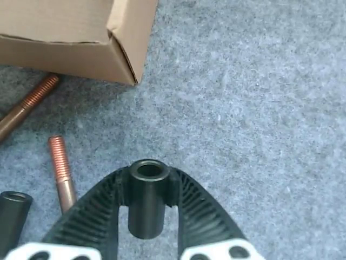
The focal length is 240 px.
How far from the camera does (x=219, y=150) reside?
15.6 cm

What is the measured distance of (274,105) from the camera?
0.160 meters

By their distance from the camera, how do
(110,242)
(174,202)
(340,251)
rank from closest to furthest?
(110,242) < (174,202) < (340,251)

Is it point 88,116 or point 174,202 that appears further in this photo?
point 88,116

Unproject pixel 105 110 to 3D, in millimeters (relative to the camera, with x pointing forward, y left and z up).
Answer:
(161, 41, 10)

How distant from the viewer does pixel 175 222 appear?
0.151 meters

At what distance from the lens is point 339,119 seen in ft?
0.517

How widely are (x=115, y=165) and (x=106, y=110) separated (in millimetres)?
36

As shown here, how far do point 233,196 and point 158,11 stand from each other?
0.435ft

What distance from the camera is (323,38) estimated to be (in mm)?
165

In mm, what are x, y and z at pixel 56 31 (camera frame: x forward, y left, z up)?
(153, 70, 59)

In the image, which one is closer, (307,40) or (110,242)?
(110,242)

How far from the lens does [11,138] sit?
0.160 metres

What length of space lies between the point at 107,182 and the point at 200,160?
0.216ft

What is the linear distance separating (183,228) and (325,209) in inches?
4.38

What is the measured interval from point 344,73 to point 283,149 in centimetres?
6.6

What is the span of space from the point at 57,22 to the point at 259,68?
132 millimetres

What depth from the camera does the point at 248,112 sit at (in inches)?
6.27

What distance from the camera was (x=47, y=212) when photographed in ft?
0.503

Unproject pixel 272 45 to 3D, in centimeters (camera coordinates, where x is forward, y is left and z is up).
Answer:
(16.5, -6.9, 5.4)

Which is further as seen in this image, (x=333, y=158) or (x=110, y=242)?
(x=333, y=158)

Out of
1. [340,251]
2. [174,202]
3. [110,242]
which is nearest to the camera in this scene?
[110,242]

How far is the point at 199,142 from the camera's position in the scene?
15.7 centimetres
